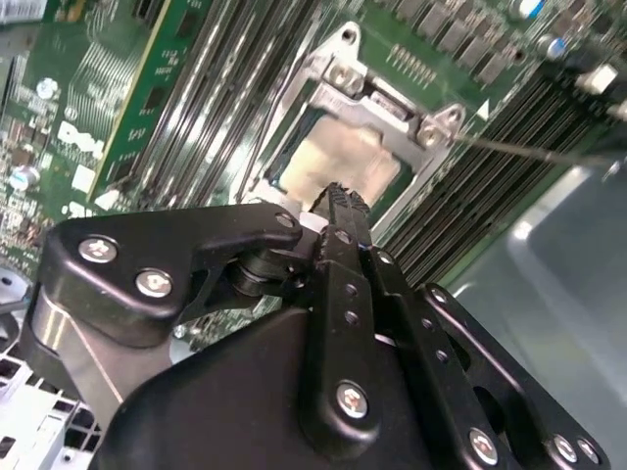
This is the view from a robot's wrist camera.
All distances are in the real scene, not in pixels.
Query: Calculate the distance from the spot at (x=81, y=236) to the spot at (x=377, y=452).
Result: 6 cm
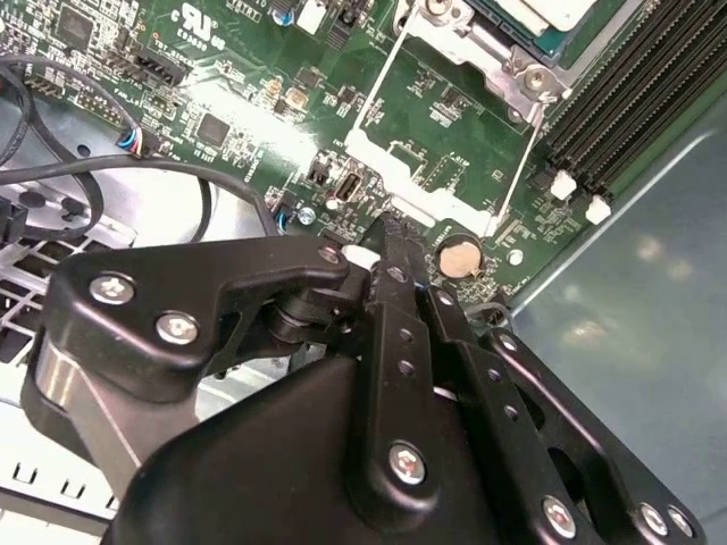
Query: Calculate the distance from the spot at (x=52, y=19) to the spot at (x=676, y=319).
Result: 31 cm
